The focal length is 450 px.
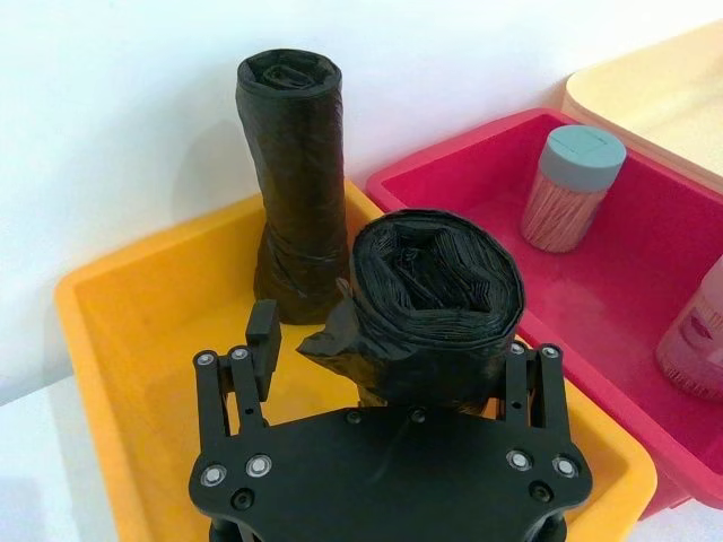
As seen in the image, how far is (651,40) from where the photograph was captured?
0.426 metres

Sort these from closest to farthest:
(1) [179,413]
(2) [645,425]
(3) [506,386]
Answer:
(3) [506,386] → (2) [645,425] → (1) [179,413]

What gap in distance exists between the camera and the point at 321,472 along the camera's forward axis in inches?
4.09

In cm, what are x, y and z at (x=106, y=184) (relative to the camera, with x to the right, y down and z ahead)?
(-13.0, -4.5, 22.5)

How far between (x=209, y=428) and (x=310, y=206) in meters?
0.125

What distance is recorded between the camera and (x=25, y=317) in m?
0.246

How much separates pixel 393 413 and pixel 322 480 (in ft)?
0.087

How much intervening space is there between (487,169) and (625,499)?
0.264 metres

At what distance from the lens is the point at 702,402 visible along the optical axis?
10.14 inches

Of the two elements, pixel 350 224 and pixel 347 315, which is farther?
pixel 350 224

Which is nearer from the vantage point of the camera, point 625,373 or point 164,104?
point 164,104

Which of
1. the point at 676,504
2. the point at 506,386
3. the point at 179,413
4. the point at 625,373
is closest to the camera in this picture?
the point at 506,386

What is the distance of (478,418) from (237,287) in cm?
21.1

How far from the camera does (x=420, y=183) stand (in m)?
0.325

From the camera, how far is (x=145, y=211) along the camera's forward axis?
9.73 inches

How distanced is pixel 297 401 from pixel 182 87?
17.5cm

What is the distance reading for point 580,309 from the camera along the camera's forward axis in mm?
307

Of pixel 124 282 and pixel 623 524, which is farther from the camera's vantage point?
pixel 124 282

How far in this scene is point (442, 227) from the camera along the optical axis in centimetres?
13.1

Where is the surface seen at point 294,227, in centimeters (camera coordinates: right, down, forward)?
(-3.5, -2.4, 23.3)

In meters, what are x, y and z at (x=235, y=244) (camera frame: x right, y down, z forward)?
(-0.077, -0.017, 0.274)

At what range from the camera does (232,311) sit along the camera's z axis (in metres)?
0.293

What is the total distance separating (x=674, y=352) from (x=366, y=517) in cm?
24.5
